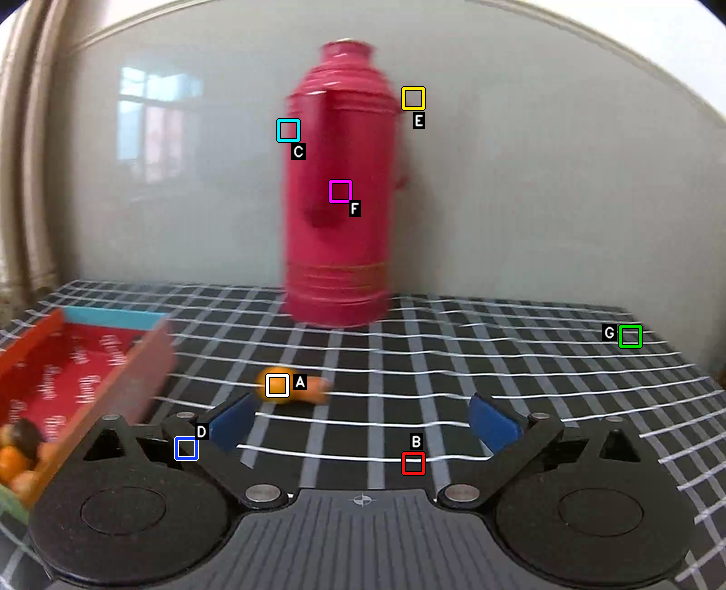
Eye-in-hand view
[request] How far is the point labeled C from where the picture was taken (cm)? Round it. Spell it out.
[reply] Thirty-six centimetres
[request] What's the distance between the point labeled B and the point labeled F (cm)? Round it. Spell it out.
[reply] Twenty-eight centimetres
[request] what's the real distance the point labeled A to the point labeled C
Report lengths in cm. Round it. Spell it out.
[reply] Thirty centimetres
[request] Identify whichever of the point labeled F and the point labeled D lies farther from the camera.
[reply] The point labeled F
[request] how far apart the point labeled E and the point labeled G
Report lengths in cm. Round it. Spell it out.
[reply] Fifty-two centimetres
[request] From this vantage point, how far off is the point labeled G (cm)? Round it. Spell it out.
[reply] Forty-four centimetres
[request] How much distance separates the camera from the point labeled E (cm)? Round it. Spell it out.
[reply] Forty-four centimetres
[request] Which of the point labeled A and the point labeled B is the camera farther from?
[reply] The point labeled A
